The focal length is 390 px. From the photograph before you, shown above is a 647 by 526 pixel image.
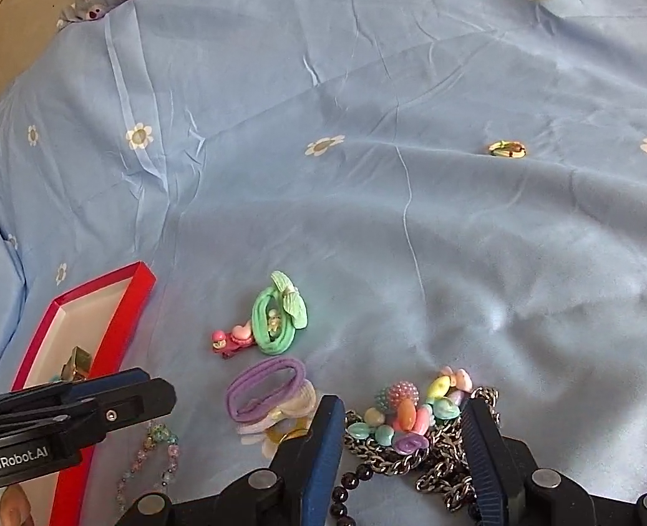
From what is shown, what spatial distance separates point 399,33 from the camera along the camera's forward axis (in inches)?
16.33

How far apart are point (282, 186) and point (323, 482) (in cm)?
33.5

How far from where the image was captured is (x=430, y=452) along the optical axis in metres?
0.137

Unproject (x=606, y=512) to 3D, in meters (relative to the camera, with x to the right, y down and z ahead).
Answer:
(0.058, 0.053, 0.052)

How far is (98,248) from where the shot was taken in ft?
1.962

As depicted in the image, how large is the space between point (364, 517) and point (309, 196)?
264mm

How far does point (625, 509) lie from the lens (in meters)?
0.051

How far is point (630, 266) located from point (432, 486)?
14.7 centimetres

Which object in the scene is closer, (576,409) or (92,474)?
(576,409)

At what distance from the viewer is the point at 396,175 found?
29.9 cm

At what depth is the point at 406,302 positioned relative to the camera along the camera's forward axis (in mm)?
211

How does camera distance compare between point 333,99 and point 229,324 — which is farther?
point 333,99

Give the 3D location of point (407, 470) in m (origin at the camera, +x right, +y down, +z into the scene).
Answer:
(0.032, 0.086, 0.139)

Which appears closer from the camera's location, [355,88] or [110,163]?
[355,88]

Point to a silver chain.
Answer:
[423, 459]

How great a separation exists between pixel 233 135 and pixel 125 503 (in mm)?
459

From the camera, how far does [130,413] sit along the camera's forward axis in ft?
0.515

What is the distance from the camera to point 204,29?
49.6 cm
